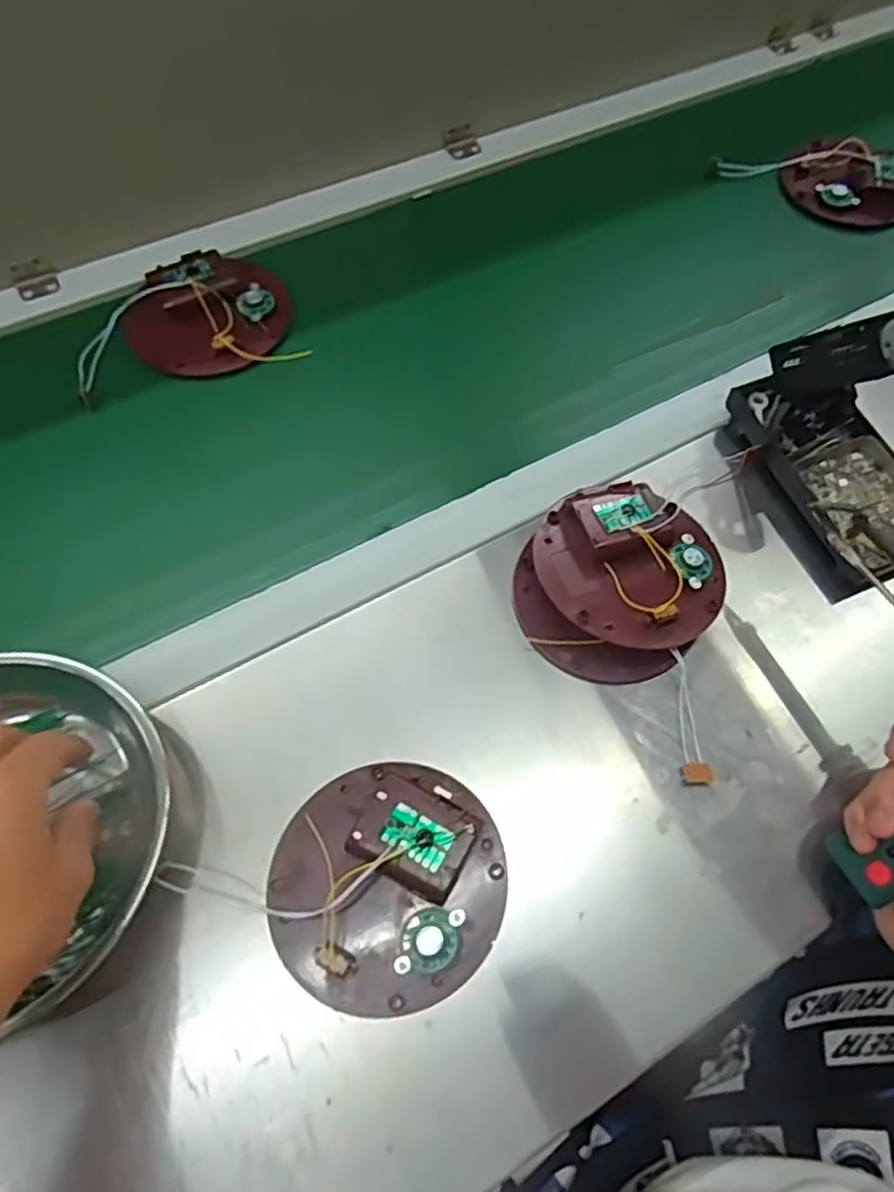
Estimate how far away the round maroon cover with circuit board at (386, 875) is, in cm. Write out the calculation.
Endpoints: (386, 761), (386, 1019)
True size ≈ 13.3 cm
Apparent size = 1019 - 761 = 258 px
Focal length ≈ 720 px
Depth = focal length * true size / apparent size = 720 * 13.3 / 258 = 37.1 cm
